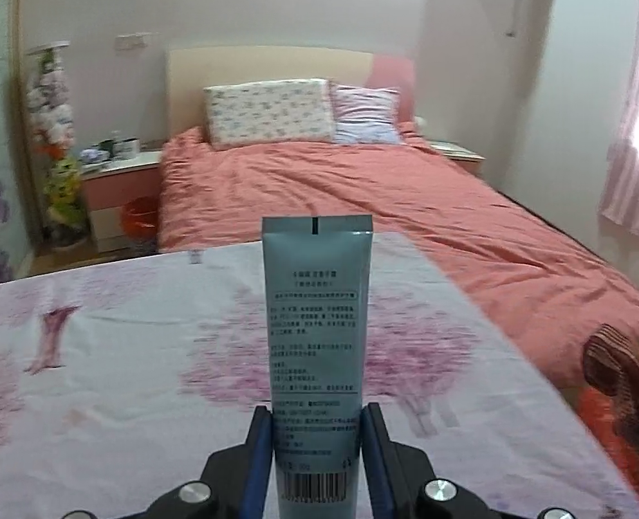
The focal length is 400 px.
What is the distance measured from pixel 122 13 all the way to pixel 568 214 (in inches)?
123.04

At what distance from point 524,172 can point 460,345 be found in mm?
3040

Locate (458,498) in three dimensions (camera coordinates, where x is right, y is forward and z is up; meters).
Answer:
(0.028, 0.065, -0.047)

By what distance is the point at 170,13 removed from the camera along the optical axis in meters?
1.739

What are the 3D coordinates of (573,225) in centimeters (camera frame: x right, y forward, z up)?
(184.1, 248.1, 32.1)

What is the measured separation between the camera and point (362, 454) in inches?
3.83

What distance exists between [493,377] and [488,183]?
3110 mm

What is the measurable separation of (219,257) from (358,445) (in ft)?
1.206

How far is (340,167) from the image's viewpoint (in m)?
1.737

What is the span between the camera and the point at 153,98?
6.335 ft

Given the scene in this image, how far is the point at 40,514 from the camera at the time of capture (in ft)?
0.527

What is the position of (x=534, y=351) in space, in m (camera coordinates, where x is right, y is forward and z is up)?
(0.447, 0.721, -0.176)

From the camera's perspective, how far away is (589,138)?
7.341 ft

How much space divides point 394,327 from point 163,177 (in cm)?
153.1

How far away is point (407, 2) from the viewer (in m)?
2.132

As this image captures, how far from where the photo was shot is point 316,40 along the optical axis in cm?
209.6

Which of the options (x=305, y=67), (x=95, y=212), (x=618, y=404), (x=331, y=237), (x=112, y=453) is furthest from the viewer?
(x=305, y=67)

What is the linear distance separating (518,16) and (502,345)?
317.7cm

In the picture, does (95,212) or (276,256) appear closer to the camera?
(276,256)

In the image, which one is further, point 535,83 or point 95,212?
point 535,83

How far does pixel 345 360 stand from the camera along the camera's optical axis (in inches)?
3.92

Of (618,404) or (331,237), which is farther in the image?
(618,404)

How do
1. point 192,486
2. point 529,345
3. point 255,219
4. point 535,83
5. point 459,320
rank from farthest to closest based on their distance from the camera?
point 535,83 → point 255,219 → point 529,345 → point 459,320 → point 192,486
